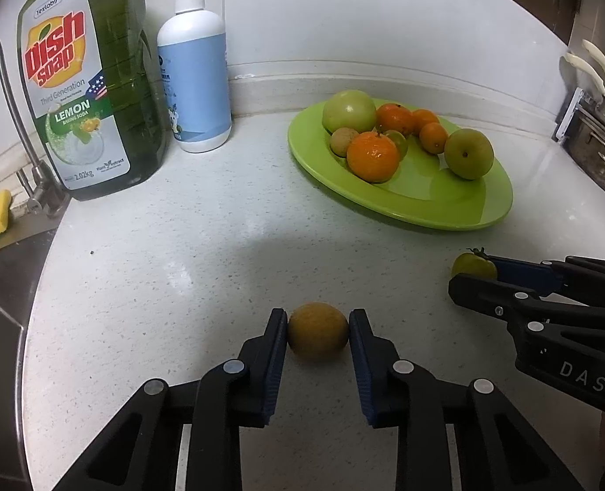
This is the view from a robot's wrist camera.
depth of the small round yellow-brown fruit @ [318, 331]: 4 inches
closest to lens, the white-and-blue pump bottle @ [195, 77] or the tomato @ [473, 265]: the tomato
the spot at pixel [183, 368] distance from viewpoint: 5 inches
farther one between the spot at pixel [479, 105] and the spot at pixel [315, 300]: the spot at pixel [479, 105]
nearer the camera, the spot at pixel [403, 270] or the spot at pixel [455, 279]: the spot at pixel [455, 279]
farther item, the spot at pixel [471, 223] vs the spot at pixel [227, 93]: the spot at pixel [227, 93]
